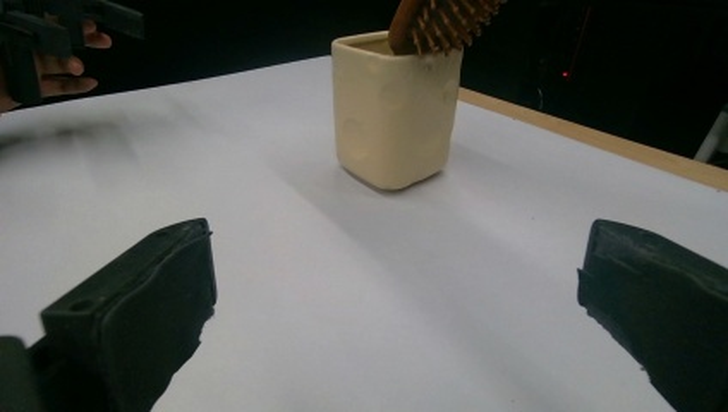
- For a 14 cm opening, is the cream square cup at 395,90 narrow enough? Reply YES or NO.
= YES
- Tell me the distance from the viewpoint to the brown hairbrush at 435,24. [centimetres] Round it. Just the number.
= 24
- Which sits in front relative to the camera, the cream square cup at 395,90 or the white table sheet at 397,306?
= white table sheet
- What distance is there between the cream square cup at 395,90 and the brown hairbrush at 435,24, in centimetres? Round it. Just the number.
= 5
